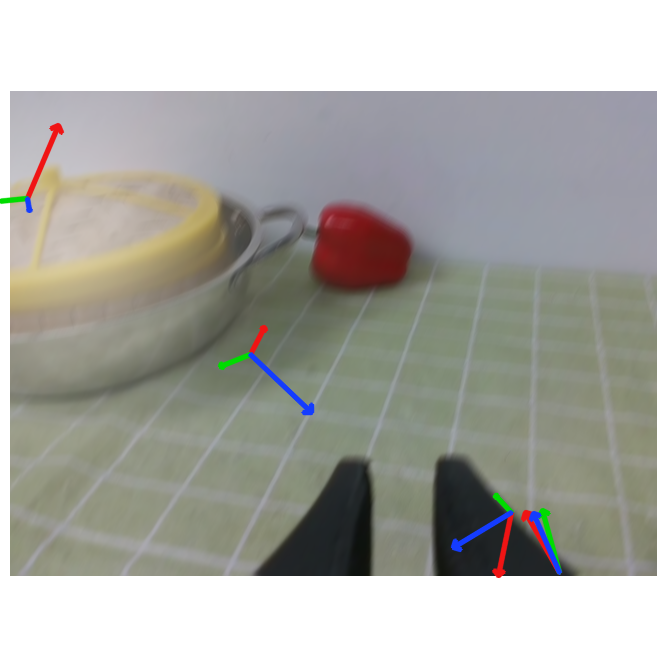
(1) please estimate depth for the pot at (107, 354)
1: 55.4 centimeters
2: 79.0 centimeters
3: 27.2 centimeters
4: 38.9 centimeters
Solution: 4
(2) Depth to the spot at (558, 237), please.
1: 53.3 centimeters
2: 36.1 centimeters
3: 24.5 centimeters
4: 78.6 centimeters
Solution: 1
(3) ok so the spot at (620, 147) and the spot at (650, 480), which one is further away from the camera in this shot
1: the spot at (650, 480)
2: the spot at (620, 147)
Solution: 2
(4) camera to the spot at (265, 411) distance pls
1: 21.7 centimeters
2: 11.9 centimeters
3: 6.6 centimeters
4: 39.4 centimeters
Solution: 4
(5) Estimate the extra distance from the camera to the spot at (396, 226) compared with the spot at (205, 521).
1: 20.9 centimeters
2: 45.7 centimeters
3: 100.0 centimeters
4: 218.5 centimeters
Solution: 1
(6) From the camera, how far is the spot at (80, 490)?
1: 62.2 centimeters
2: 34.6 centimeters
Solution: 2
